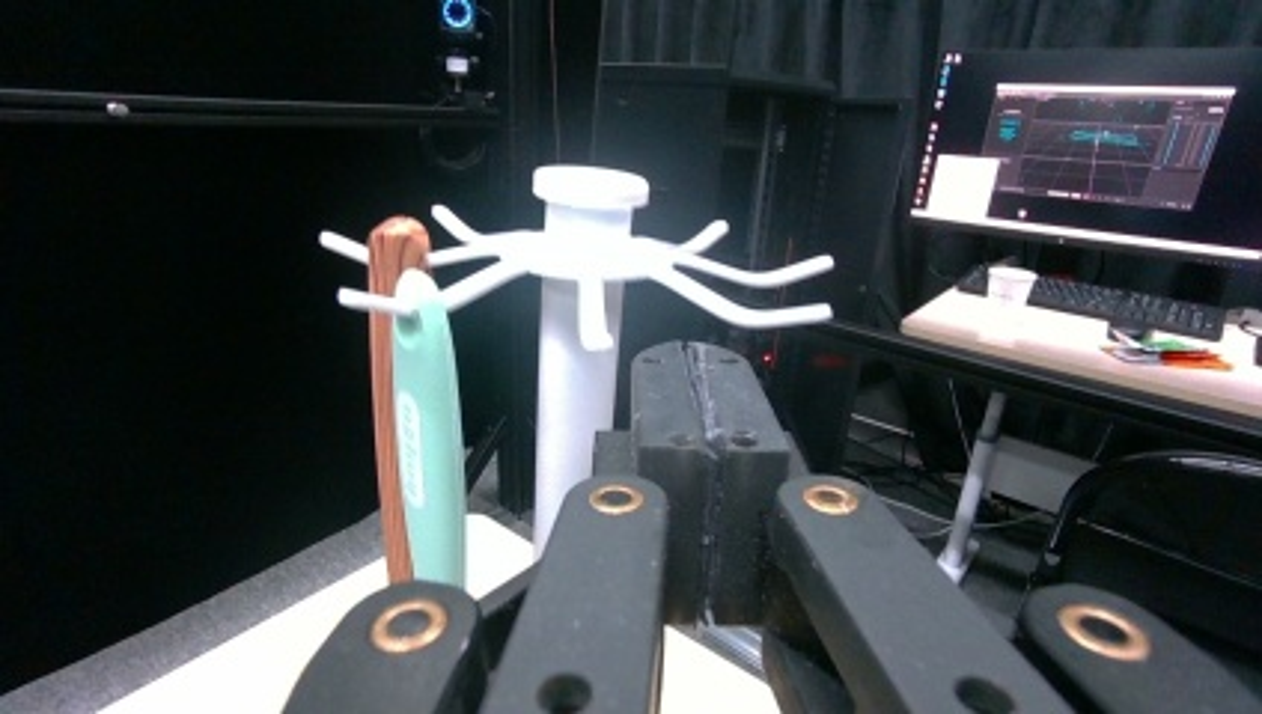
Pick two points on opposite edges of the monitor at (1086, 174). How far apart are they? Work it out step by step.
Physical span ≈ 36.6 cm
Edge pixels: (1086, 52), (1086, 245)
Apparent span = 245 - 52 = 193 px
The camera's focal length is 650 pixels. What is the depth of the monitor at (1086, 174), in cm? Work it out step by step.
Distance from the camera = focal length * physical span / apparent span = 650 * 36.6 / 193 = 123.3 cm
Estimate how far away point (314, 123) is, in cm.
117.1
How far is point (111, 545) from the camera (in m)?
1.139
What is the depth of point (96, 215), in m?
1.000
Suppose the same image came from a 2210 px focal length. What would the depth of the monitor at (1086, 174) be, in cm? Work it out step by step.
Distance from the camera = focal length * physical span / apparent span = 2210 * 36.6 / 193 = 419.1 cm
